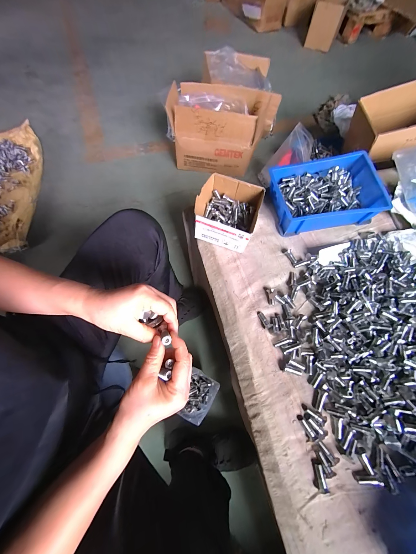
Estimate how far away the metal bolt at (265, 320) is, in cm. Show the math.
Opposite edges: (256, 312), (269, 328)
Actual span ≈ 4.4 cm
Span in pixels = √((269 − 256)² + (328 − 312)²) = 21 px
Focal length ≈ 210 px
Distance = focal length × actual span ÷ span in pixels = 210 × 4.4 ÷ 21 = 44.0 cm
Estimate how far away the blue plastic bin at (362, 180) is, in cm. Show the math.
Opposite edges: (272, 204), (383, 182)
Actual span ≈ 29.2 cm
Span in pixels = √((383 − 272)² + (204 − 182)²) = 113 px
Distance = focal length × actual span ÷ span in pixels = 210 × 29.2 ÷ 113 = 54.3 cm
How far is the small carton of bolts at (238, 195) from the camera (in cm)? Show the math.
Opposite edges: (236, 178), (215, 245)
Actual span ≈ 16.9 cm
Span in pixels = √((236 − 215)² + (245 − 178)²) = 70 px
Distance = focal length × actual span ÷ span in pixels = 210 × 16.9 ÷ 70 = 50.7 cm
